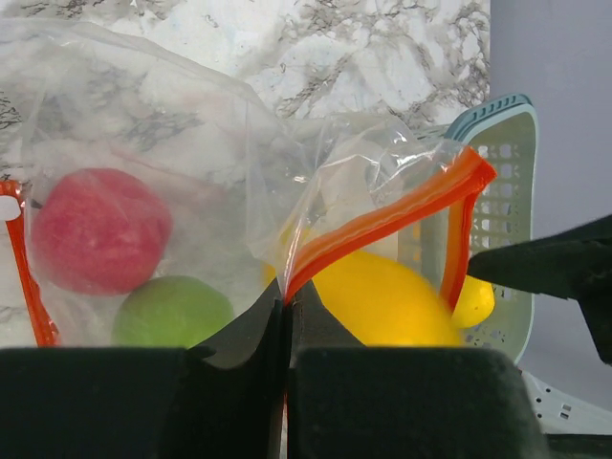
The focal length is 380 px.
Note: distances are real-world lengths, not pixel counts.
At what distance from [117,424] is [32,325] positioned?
290 mm

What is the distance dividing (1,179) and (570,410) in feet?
2.006

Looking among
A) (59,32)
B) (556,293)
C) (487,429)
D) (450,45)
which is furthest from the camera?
(450,45)

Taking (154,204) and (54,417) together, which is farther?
(154,204)

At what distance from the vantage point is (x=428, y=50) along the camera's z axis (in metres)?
0.519

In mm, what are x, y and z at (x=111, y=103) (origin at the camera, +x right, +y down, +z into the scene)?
(-144, -95, 270)

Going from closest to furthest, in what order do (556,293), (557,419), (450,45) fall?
(556,293), (557,419), (450,45)

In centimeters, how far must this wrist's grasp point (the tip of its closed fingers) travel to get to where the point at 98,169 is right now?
19.9

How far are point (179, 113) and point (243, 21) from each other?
0.344 ft

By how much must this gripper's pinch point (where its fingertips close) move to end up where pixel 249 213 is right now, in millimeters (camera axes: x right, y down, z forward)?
(-49, -38, 202)

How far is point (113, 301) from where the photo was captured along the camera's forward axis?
0.798 feet

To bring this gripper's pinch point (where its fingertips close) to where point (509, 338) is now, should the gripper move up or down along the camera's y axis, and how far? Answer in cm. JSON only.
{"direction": "down", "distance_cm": 10.0}

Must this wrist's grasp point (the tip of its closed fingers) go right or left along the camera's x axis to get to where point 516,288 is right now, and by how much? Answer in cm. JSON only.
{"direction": "right", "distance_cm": 12.2}

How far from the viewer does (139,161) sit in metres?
0.289

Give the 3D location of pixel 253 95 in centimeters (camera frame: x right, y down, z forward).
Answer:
(-5.2, -13.0, 34.8)

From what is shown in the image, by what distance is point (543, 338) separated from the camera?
76.2 cm

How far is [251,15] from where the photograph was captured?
0.334 meters

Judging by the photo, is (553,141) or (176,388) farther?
(553,141)

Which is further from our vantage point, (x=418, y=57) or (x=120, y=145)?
(x=418, y=57)

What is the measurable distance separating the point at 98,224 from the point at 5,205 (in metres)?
0.070

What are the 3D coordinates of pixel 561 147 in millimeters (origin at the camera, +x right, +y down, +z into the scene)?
(436, -150, 641)

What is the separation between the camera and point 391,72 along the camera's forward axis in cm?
47.2

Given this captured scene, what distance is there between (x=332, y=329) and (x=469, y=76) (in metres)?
0.638

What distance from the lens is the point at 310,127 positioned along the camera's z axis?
387 mm

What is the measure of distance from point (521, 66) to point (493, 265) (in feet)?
2.011

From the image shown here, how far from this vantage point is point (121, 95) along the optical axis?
274 mm

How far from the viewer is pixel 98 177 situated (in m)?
0.260
